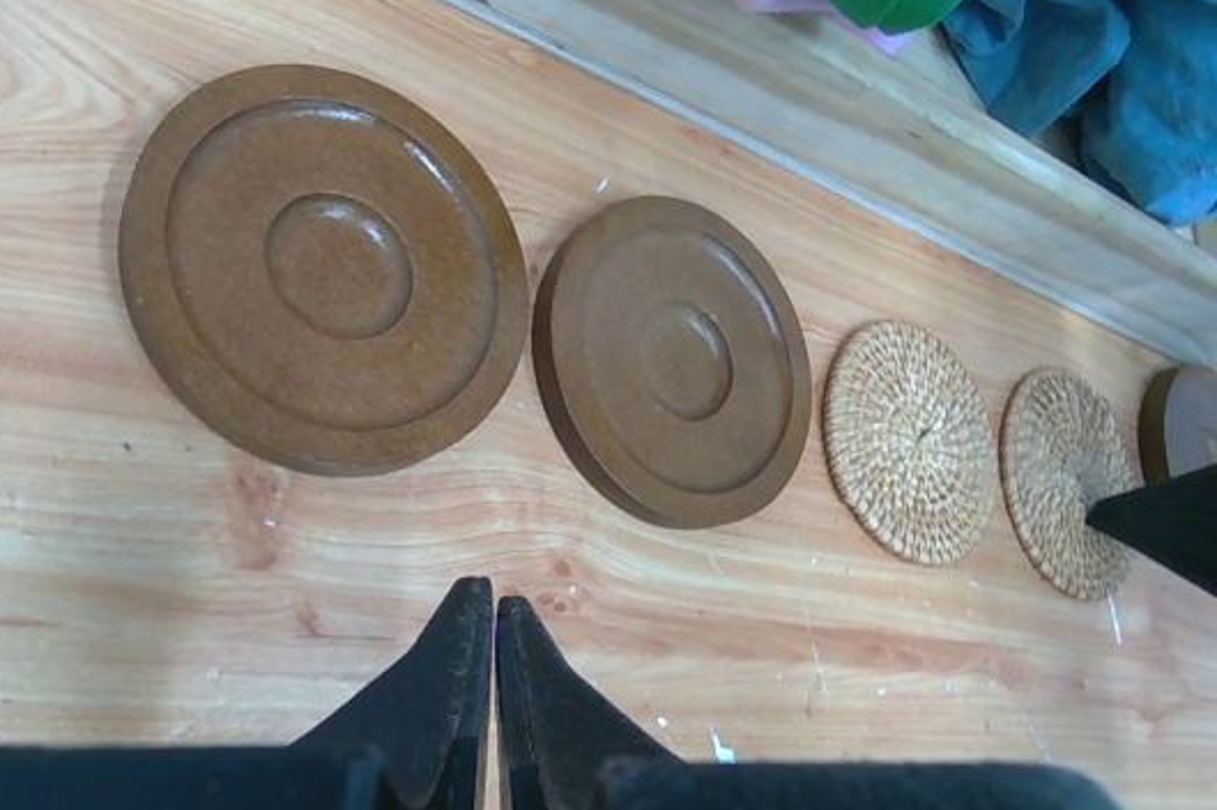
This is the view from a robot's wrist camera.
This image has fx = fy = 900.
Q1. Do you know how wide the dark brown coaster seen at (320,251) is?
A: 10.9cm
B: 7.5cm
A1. A

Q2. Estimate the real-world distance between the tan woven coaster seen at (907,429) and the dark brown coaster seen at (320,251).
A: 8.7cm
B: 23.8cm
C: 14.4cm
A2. B

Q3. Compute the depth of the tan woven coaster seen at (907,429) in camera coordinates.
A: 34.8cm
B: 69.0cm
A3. A

